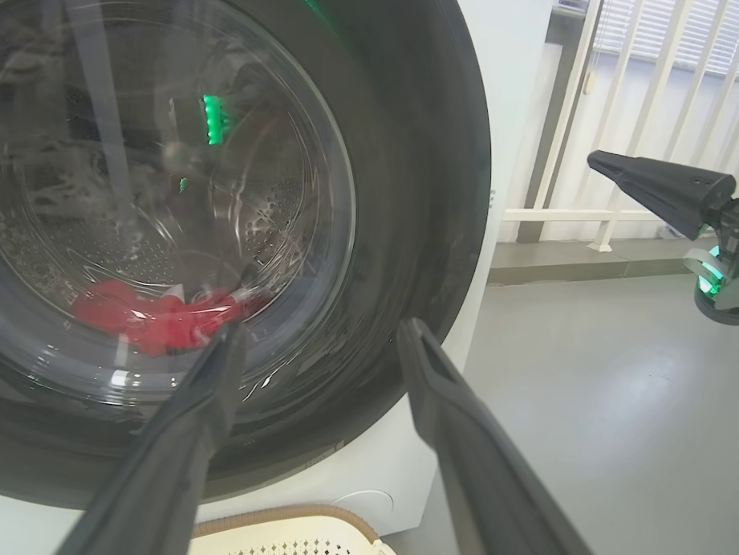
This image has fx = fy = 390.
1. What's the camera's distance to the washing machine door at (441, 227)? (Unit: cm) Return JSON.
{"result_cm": 30.5}
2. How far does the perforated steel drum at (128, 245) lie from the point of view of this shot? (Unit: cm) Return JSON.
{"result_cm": 36.0}
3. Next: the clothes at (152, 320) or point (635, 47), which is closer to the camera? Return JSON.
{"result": "clothes at (152, 320)"}
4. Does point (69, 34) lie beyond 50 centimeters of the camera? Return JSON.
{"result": false}
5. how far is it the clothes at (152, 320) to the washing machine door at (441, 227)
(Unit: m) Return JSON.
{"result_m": 0.289}
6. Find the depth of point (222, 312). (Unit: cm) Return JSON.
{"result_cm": 39.0}
